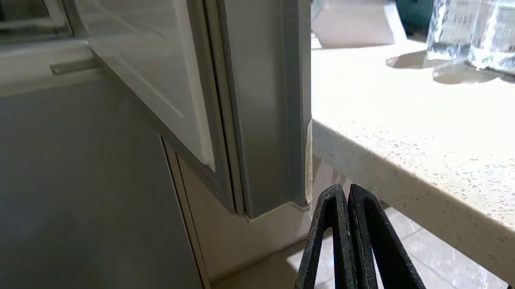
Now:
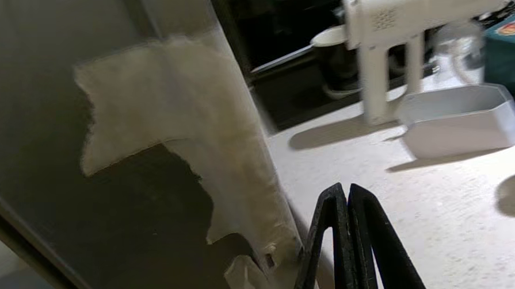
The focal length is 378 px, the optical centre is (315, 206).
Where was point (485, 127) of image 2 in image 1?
[377, 22]
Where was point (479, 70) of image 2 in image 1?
out of view
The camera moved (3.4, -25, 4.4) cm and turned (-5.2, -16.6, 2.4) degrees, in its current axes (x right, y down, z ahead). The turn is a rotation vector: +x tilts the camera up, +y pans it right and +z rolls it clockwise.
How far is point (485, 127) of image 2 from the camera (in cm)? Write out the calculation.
Match in image 1: (377, 22)
Lens distortion: small
Corrected for the turn = (377, 22) rotated by (5.2, 16.6, -2.4) degrees = (496, -49)
Shift in y = -49 − 127 = -176 px
Pixels from centre = -49 − 206 = -255 px
Depth = (focal length × move down − pixels from centre × move ahead) ÷ shift = (378 × (-25) − (-255) × 4.4) ÷ (-176) = (-9450 − (-1122)) ÷ (-176) = -8328 ÷ (-176) = 47.3 cm
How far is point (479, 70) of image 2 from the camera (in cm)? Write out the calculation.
Match in image 1: out of view, so can't triangulate
Depth ≈ 55.9 cm
